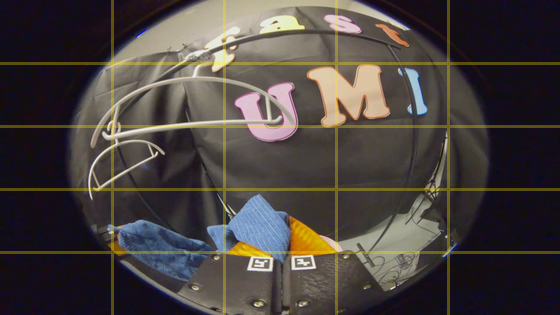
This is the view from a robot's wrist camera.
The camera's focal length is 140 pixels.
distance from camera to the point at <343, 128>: 56.6 cm
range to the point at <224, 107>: 63.1 cm
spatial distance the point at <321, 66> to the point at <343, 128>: 33.6 cm
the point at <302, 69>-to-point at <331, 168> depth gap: 19.1 cm
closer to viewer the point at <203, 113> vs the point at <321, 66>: the point at <321, 66>
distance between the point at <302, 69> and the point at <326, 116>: 26.3 cm
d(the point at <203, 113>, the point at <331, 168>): 76.8 cm
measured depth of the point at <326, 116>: 55.7 cm
